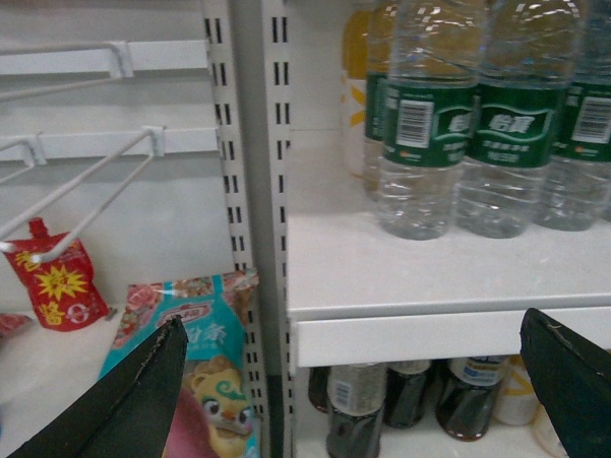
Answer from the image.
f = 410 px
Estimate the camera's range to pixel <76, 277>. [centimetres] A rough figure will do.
Its depth is about 57 cm.
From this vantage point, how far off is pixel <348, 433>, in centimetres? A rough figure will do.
I'd estimate 42 cm.
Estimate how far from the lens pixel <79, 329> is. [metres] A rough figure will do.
Maybe 0.60 m.
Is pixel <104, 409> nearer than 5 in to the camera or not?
yes
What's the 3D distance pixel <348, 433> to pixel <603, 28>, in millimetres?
Around 414 mm, point to point.
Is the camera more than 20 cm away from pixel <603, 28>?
yes
